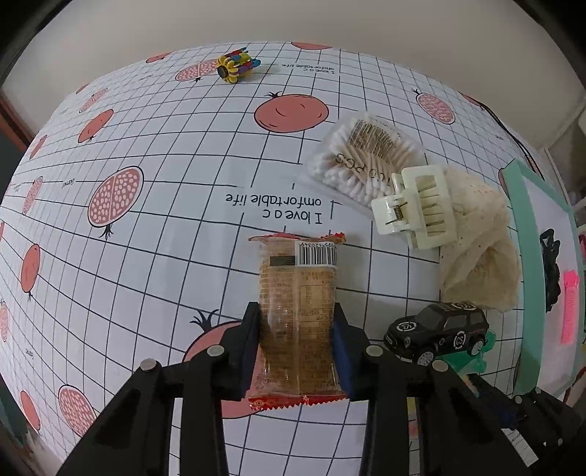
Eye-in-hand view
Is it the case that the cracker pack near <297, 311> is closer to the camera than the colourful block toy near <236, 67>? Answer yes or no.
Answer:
Yes
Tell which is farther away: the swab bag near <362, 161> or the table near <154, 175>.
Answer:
table
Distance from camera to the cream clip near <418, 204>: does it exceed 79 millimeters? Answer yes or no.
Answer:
Yes
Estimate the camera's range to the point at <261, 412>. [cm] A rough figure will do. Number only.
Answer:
11
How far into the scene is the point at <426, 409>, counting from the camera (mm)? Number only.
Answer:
52
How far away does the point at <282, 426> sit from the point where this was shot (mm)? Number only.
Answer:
107
